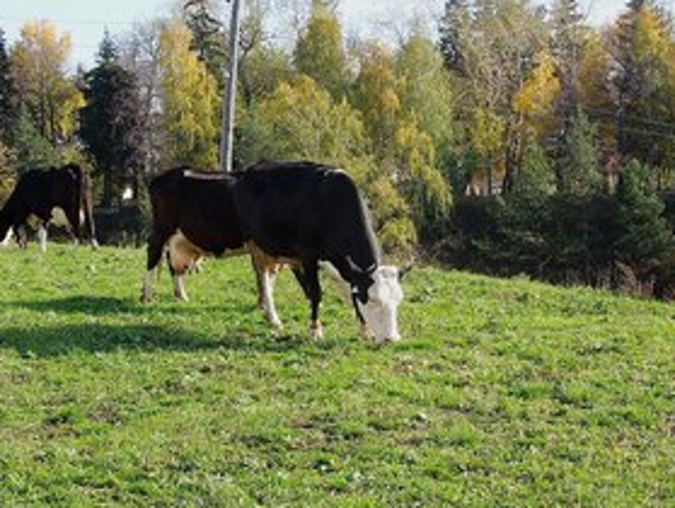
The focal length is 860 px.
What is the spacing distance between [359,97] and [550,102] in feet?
49.8

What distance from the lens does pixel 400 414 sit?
33.4 feet

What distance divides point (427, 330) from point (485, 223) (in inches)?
1899

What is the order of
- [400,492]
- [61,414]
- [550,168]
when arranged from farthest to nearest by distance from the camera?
[550,168], [61,414], [400,492]

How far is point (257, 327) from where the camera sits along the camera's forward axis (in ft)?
47.6

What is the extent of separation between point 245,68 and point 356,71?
897 centimetres

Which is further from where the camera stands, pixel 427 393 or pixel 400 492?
pixel 427 393

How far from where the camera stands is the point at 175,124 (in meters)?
62.9

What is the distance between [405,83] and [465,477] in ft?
171

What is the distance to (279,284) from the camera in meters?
18.2

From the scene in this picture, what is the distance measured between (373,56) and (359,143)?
12840 millimetres

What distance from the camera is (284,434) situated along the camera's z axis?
374 inches

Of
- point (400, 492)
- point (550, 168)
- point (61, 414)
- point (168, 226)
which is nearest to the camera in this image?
point (400, 492)

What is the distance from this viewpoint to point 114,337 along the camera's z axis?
13824 mm

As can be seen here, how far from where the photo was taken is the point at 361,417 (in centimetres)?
1011

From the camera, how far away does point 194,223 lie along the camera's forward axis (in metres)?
15.7

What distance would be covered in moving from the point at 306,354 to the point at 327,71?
169ft

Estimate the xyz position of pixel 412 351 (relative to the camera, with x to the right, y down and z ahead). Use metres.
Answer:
(1.13, 1.47, 12.99)

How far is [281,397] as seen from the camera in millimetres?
10909

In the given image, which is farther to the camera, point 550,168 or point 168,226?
point 550,168

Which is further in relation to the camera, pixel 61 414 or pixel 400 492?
pixel 61 414

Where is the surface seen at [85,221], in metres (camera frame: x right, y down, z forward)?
(-7.35, -0.96, 25.16)

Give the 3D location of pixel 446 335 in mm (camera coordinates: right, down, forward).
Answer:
(1785, 1323, 14104)
